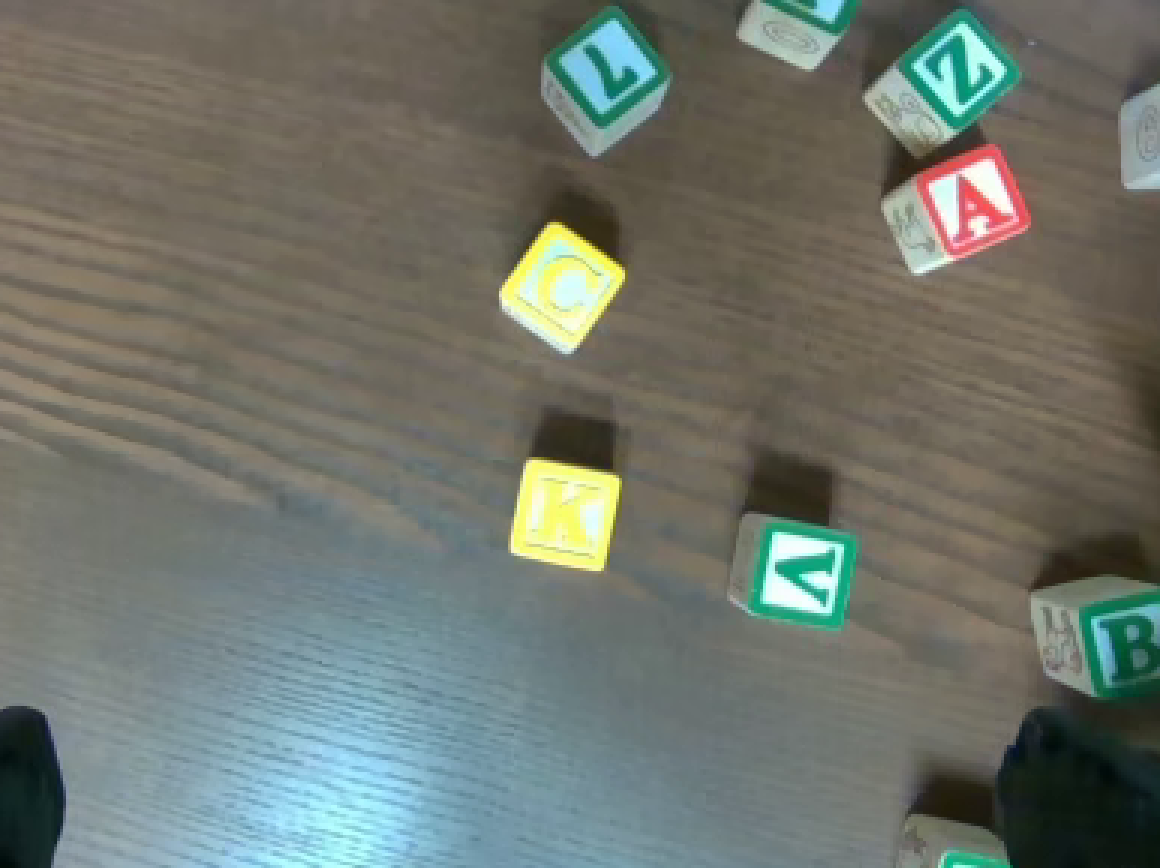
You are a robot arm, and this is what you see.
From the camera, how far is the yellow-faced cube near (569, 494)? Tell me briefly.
From the viewpoint of this photo, the yellow-faced cube near (569, 494) is 302mm away.
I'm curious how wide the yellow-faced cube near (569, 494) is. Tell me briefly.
The width of the yellow-faced cube near (569, 494) is 29mm.
